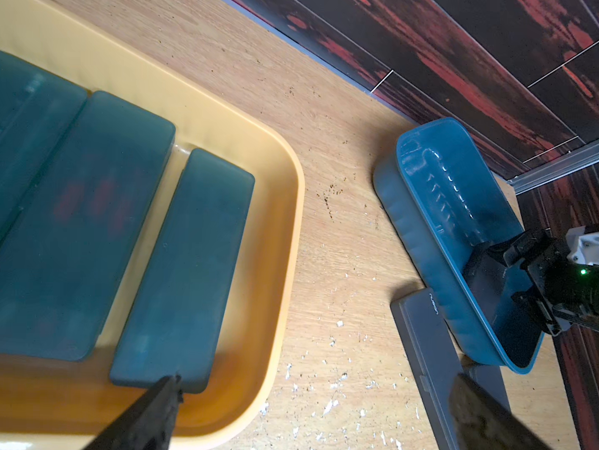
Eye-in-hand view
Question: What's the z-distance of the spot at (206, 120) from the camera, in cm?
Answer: ~27.8 centimetres

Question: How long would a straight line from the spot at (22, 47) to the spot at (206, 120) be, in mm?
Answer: ~147 millimetres

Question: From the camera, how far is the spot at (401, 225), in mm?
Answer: ~414 millimetres

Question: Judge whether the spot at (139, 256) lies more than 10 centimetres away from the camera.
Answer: yes

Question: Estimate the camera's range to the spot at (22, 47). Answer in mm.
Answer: ~239 millimetres

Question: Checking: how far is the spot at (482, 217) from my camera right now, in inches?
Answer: ~20.4 inches

